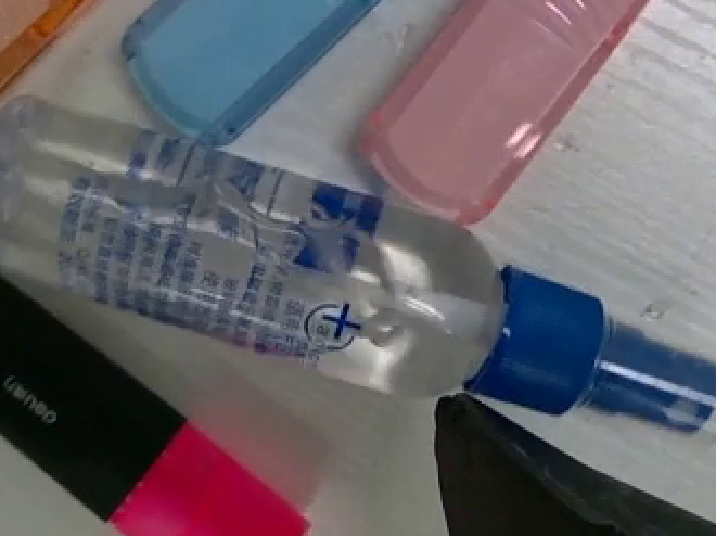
If this image were projected onto a see-through screen, is the pink case @ x=537, y=29 on the left or right for viewers on the projector's side?
[1] left
[2] right
2
To protect a centred gripper from the pink cap @ x=198, y=511, on which side should a bumper pad go, right or left?
[1] left
[2] right
1
